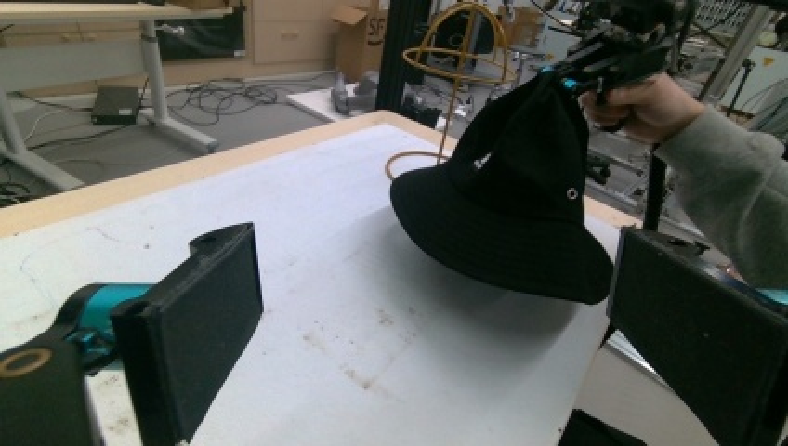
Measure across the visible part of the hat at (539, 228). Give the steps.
Real size: about 23.5 cm
Edge pixels: (465, 134), (597, 302)
Size in pixels = sqrt((597 - 465)^2 + (302 - 134)^2) = 214 px
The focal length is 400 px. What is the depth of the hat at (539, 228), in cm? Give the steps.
Distance = focal length * real size / size in pixels = 400 * 23.5 / 214 = 43.9 cm
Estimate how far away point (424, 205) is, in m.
0.451
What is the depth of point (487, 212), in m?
0.438
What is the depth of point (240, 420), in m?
0.291
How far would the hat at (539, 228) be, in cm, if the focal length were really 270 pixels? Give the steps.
Distance = focal length * real size / size in pixels = 270 * 23.5 / 214 = 29.6 cm
